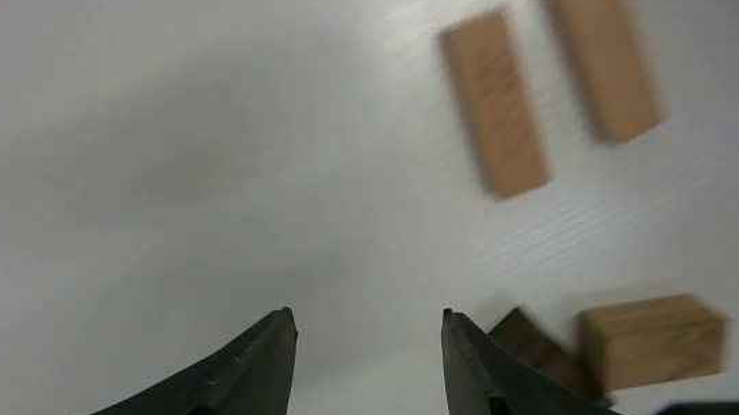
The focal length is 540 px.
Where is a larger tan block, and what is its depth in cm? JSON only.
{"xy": [667, 338], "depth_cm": 25.0}
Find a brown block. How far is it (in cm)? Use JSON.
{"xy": [477, 44], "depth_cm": 21.4}
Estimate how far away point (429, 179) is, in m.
0.24
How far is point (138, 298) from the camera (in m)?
0.25
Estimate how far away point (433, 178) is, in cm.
24.4
